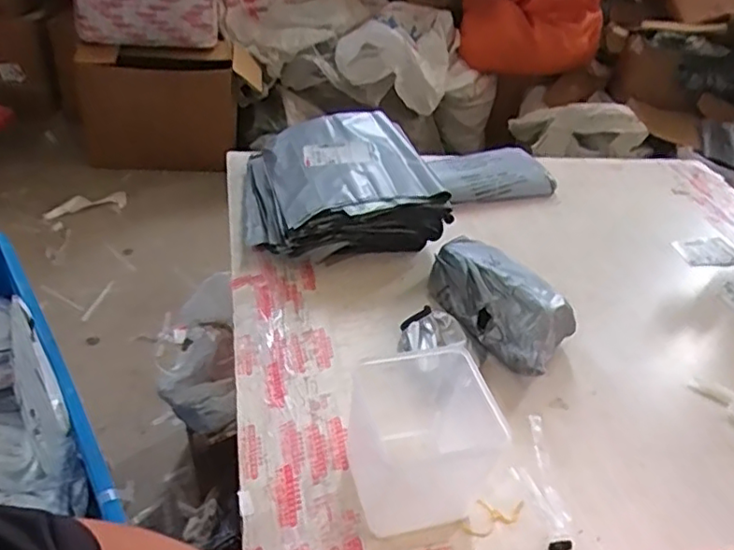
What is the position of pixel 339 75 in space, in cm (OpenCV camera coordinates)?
(-11.6, -85.2, 265.3)

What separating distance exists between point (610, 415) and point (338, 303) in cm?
44.5

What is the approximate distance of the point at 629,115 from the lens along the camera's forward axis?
2.41 metres

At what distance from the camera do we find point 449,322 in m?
0.98

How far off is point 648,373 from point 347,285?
0.50 meters

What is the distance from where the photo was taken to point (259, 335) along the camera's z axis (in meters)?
0.94

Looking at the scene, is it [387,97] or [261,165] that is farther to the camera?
[387,97]

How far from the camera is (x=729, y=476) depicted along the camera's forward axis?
84.8 cm

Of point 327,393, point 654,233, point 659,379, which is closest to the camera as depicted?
point 327,393

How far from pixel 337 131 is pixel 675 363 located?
728mm

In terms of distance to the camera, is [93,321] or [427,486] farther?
[93,321]

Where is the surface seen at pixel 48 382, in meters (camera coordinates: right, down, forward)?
(-0.541, 0.182, 1.052)

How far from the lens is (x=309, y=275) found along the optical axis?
1055 millimetres

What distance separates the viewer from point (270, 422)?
824mm

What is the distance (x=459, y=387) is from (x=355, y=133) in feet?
1.96

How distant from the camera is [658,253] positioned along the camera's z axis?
1.23 metres

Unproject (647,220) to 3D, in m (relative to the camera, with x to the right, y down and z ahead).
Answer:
(0.590, -0.114, 1.318)

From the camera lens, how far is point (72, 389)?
1046 mm

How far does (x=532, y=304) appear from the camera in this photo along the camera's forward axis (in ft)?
3.06

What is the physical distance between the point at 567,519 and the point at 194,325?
2.887 feet

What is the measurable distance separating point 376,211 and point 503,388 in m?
0.35

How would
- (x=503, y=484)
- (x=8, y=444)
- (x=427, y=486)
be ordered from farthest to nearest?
(x=8, y=444) > (x=503, y=484) > (x=427, y=486)

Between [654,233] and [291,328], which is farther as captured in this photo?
[654,233]
